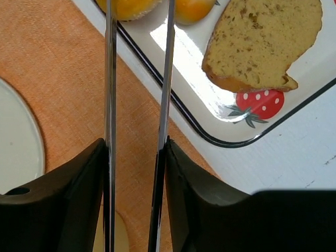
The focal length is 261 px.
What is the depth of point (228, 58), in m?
0.243
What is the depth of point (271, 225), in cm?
3.2
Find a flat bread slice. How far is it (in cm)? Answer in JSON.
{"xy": [264, 24], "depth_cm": 23.7}
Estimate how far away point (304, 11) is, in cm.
23.3
